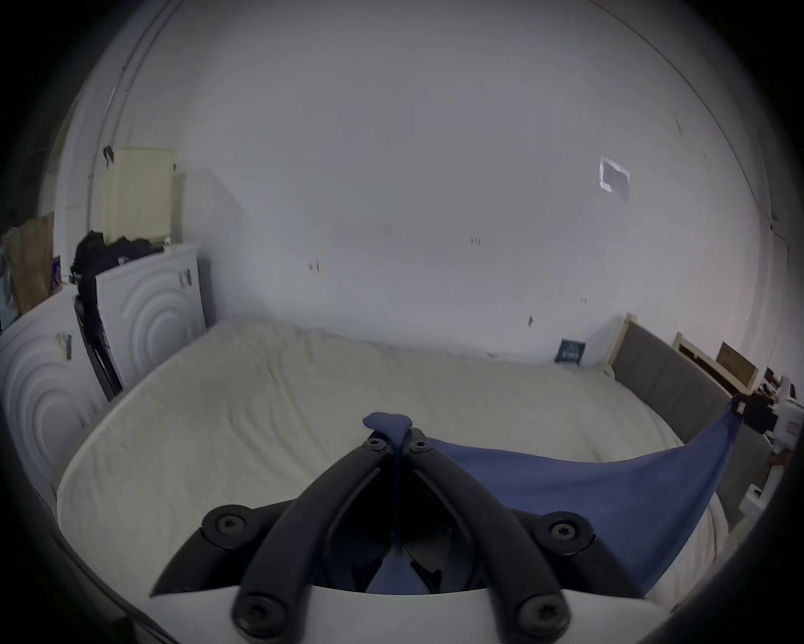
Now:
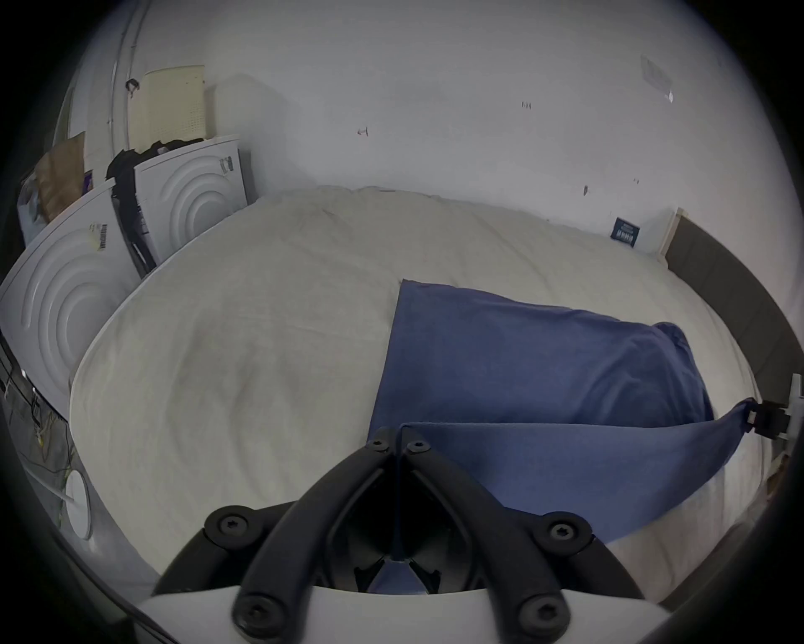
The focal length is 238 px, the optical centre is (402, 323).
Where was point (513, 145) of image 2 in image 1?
[458, 287]
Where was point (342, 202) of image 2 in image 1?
[288, 356]
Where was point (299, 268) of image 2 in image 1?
[246, 466]
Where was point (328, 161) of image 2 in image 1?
[281, 292]
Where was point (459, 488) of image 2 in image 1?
on the gripper
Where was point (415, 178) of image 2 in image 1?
[362, 319]
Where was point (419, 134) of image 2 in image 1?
[367, 276]
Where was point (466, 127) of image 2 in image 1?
[413, 270]
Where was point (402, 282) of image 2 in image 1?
hidden
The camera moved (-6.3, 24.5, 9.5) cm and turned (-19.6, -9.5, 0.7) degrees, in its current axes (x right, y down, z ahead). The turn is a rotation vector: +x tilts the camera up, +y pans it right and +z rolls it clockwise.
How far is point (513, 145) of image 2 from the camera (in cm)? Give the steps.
Same point in image 1: (458, 287)
Lens distortion: too large to triangulate
Estimated depth ≈ 70.3 cm
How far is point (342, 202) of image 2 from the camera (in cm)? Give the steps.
Same point in image 1: (288, 356)
Lens distortion: too large to triangulate
Estimated depth ≈ 70.6 cm
